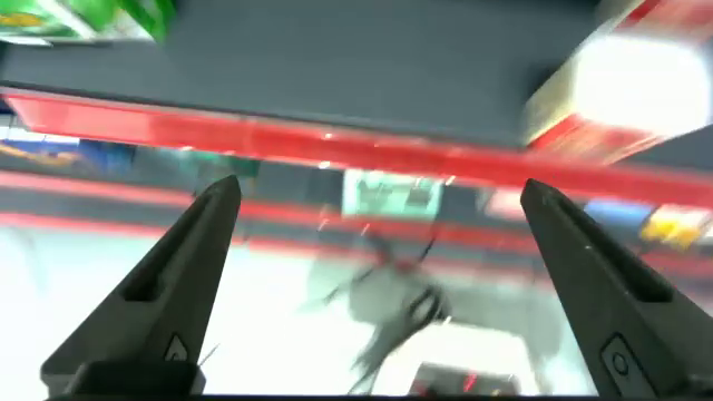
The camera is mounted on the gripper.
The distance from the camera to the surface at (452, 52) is 30.9 cm.
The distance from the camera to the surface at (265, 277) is 106.1 cm.
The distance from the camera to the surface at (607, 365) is 8.7 cm.
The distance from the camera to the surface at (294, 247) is 106.4 cm.
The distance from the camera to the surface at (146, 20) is 27.8 cm.
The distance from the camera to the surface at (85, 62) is 29.5 cm.
